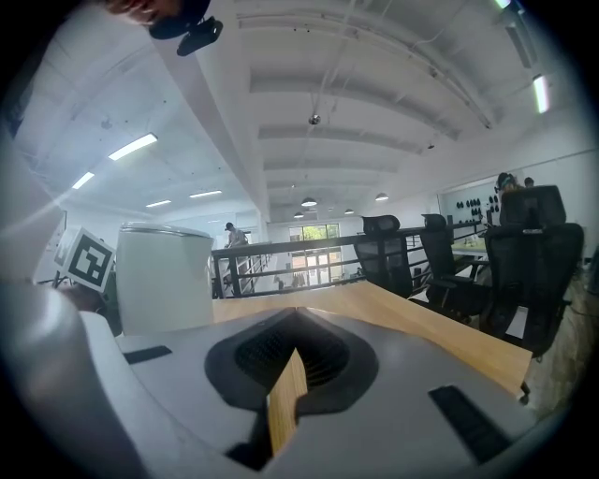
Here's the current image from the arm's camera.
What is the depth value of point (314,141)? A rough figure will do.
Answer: The camera is 3.6 m from point (314,141).
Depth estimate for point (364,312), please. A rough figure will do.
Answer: It's 0.5 m away.
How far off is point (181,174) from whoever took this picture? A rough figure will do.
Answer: Point (181,174) sits about 4.0 m away.
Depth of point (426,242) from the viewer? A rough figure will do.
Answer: I'd say 1.0 m.
